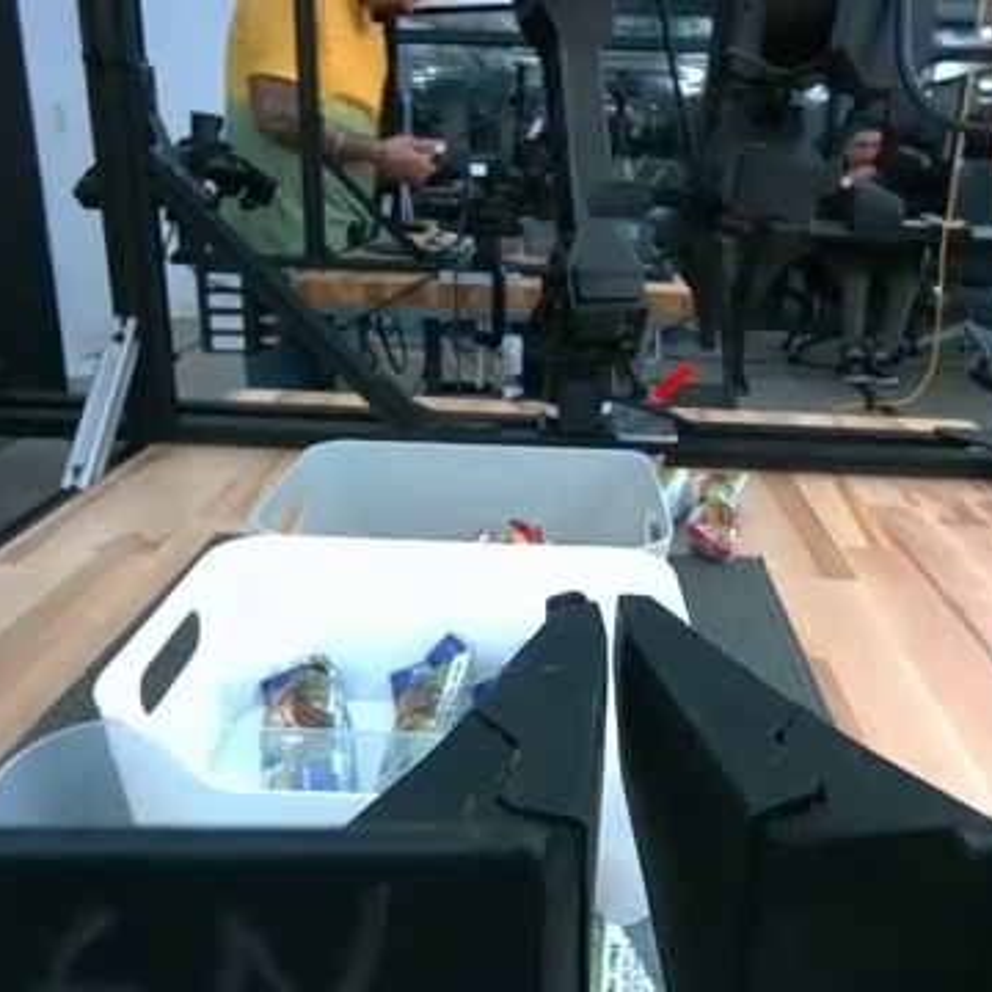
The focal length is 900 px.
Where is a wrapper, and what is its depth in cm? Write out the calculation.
Location: (310, 748)
Opposite edges: (266, 725), (349, 722)
Size in the image = sqrt((349 - 266)^2 + (725 - 722)^2) = 83 px
Real size: about 3.3 cm
Depth = focal length * real size / size in the image = 900 * 3.3 / 83 = 35.8 cm
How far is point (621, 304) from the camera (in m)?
0.700
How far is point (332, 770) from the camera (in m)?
0.326
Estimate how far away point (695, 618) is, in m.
0.502
